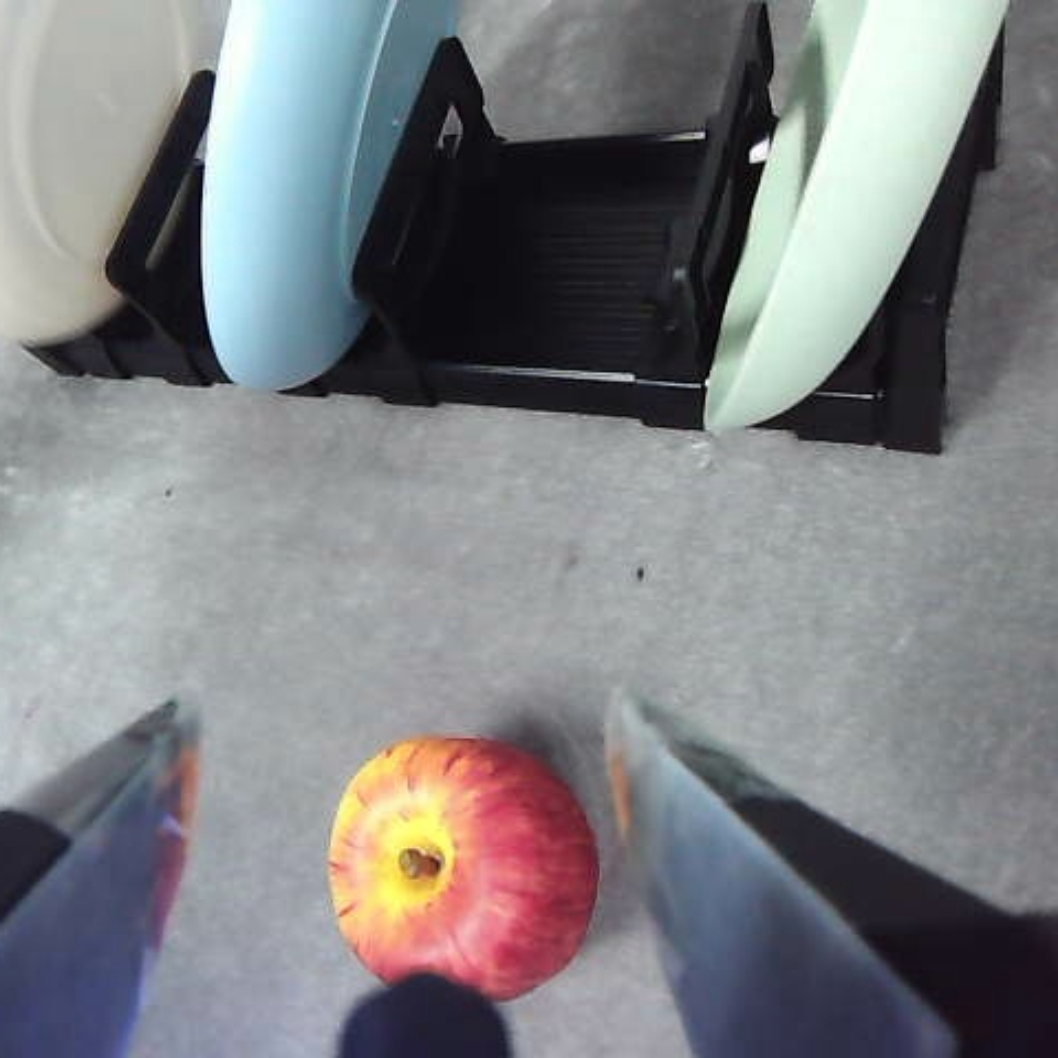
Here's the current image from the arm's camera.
width check, the apple at (463, 849) vs 5 inches: is it wider No
The apple at (463, 849) — depth, in inches? 10.0 inches or so.
